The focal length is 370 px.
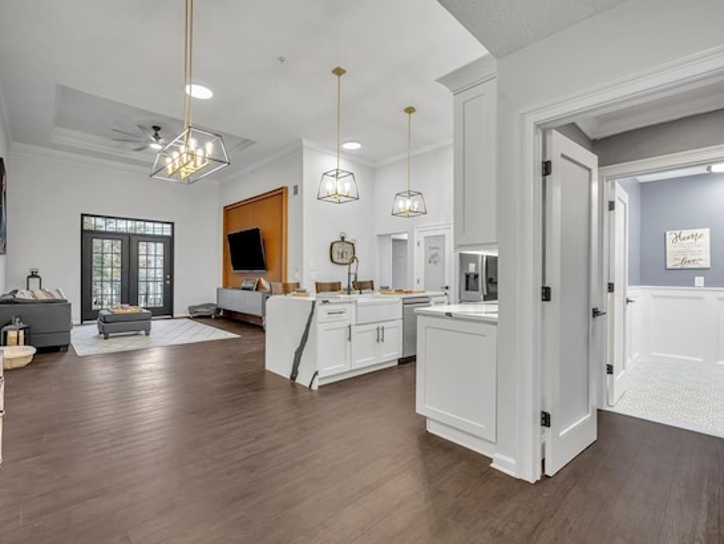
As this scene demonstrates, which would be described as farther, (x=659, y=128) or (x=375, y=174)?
(x=375, y=174)

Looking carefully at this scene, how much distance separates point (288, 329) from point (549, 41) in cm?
327

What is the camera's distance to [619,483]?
2.16 metres

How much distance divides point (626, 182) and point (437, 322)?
401 centimetres

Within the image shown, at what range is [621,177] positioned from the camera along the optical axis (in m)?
3.38

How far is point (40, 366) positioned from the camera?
4270 mm

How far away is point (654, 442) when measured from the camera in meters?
2.71

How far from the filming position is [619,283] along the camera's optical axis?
12.5 feet

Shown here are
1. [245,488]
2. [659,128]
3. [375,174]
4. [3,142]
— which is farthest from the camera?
[375,174]

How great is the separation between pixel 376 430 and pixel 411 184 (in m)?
5.64

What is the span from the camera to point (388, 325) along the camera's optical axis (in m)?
4.47

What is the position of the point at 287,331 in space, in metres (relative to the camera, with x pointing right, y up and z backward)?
(-0.84, -0.66, -4.07)

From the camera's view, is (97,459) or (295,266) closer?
(97,459)

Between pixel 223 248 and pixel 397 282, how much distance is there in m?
4.76

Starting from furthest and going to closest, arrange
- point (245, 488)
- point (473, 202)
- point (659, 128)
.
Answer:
point (659, 128)
point (473, 202)
point (245, 488)

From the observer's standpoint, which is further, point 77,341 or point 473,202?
point 77,341

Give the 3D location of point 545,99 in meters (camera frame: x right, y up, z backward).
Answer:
(1.00, 0.95, -2.11)

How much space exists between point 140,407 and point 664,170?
4.82m

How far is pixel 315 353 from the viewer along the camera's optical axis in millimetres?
3717

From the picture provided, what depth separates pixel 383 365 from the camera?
4.44 meters

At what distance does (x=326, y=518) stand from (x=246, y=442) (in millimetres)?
986

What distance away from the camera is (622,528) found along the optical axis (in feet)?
5.84

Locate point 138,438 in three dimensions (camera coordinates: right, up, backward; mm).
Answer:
(-1581, -1173, -2521)
